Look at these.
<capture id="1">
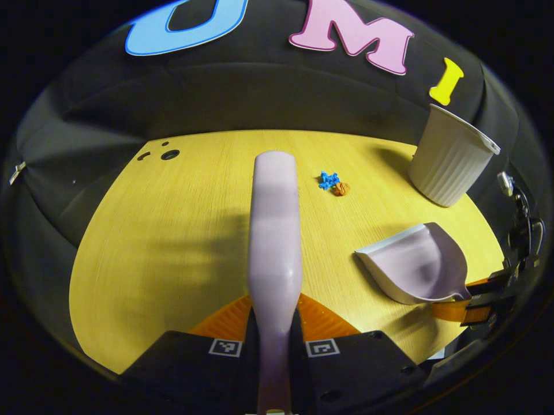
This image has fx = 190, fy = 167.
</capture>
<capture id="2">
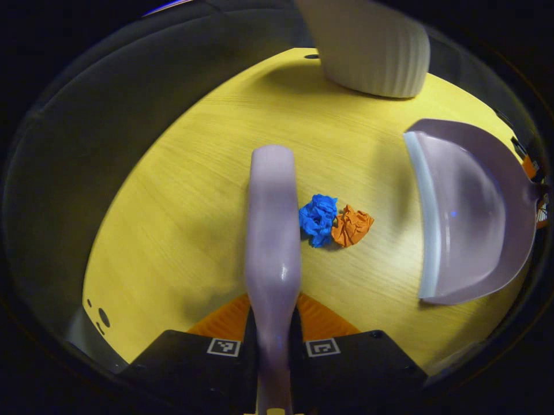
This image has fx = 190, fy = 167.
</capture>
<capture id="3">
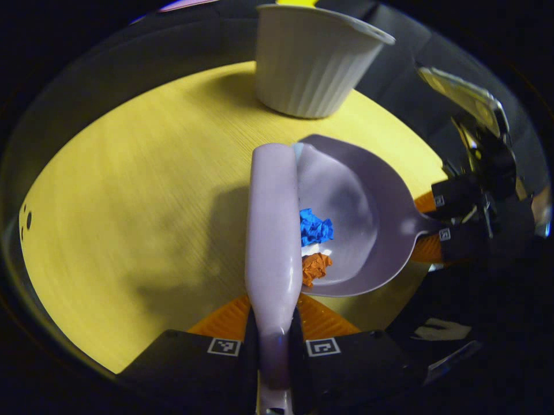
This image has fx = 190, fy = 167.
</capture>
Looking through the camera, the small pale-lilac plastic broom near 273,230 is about 4.4 inches away.
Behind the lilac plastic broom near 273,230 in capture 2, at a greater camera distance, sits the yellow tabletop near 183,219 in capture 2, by 3.5 inches.
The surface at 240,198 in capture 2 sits 7.6 inches from the camera.
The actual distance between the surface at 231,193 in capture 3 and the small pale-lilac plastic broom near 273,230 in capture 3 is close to 5.4 inches.
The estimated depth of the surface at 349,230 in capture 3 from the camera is 8.1 inches.
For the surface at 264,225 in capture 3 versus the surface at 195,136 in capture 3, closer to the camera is the surface at 264,225 in capture 3.
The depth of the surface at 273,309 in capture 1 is 3.5 inches.
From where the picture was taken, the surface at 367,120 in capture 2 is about 7.7 inches away.
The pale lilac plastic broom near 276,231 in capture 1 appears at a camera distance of 4.4 inches.
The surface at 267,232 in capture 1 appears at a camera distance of 4.3 inches.
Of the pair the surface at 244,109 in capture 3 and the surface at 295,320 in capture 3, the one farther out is the surface at 244,109 in capture 3.
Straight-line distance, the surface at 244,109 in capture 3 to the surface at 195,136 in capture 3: 4.2 inches.
